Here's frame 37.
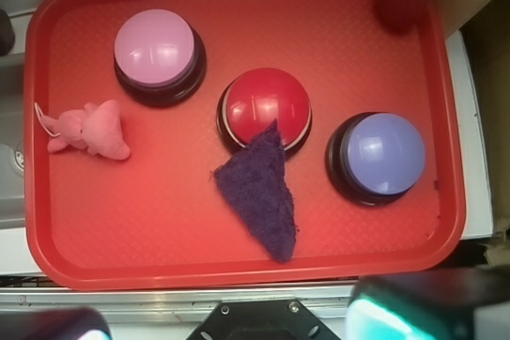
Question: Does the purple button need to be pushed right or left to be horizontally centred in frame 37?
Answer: right

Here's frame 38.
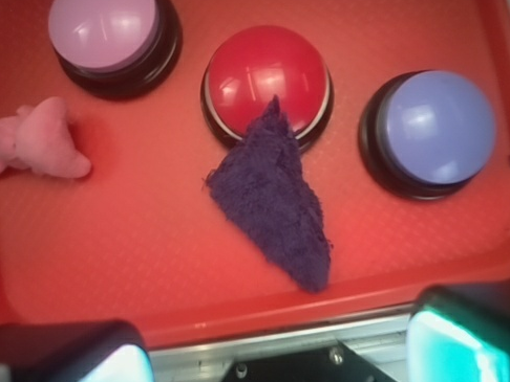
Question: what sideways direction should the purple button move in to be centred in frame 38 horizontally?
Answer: left

